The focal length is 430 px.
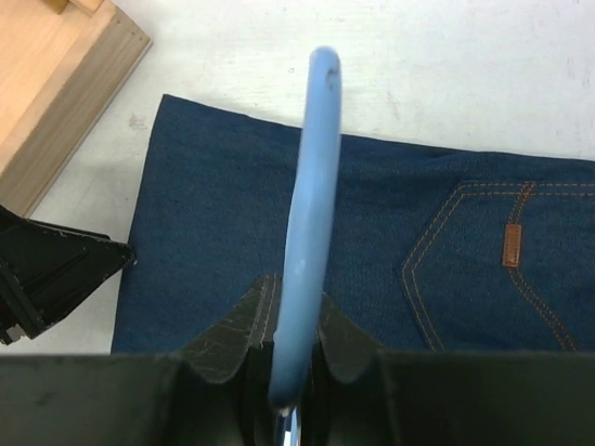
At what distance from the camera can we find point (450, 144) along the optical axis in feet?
1.034

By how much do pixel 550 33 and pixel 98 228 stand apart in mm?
386

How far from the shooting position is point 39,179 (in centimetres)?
35.9

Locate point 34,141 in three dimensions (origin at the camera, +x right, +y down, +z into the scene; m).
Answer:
(-0.209, -0.065, 0.332)

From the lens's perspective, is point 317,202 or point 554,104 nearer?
point 317,202

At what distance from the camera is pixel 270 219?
305 mm

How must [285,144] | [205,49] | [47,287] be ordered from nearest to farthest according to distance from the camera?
1. [47,287]
2. [285,144]
3. [205,49]

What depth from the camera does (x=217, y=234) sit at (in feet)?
1.008

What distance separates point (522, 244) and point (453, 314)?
0.215ft

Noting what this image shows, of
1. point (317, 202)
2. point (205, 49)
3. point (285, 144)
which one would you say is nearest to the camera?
point (317, 202)

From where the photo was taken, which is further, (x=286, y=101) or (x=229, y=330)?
(x=286, y=101)

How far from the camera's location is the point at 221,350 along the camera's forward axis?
8.1 cm

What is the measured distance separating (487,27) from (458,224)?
15.4 cm

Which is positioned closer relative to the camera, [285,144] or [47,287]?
[47,287]

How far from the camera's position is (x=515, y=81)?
31.2 centimetres

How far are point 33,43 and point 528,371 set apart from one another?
477 millimetres

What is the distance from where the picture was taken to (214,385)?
0.041 meters

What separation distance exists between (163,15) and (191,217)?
0.193 metres

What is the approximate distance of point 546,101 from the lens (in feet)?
1.005

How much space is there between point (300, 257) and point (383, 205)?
22.5 cm

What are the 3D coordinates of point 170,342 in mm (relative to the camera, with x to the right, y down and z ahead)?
(-88, 83, 292)

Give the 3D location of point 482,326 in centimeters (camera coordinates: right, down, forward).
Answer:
(12.0, 6.7, 27.7)

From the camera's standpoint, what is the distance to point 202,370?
0.068 metres
